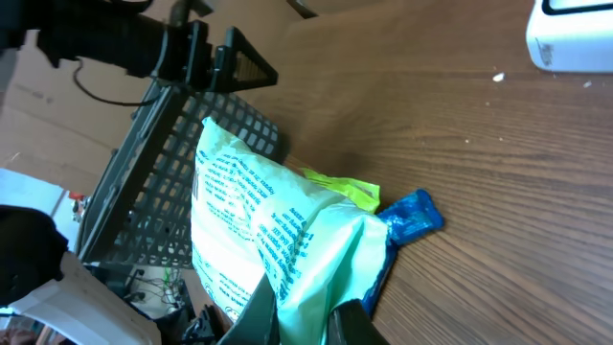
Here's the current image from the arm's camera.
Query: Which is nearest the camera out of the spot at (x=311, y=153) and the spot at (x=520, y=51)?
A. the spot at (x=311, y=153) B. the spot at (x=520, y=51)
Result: B.
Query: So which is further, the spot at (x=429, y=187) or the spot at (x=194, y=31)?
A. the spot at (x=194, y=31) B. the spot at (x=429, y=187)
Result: B.
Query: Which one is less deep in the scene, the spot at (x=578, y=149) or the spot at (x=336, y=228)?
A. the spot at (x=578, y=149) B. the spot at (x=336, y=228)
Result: B.
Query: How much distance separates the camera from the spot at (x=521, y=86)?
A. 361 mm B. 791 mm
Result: A.
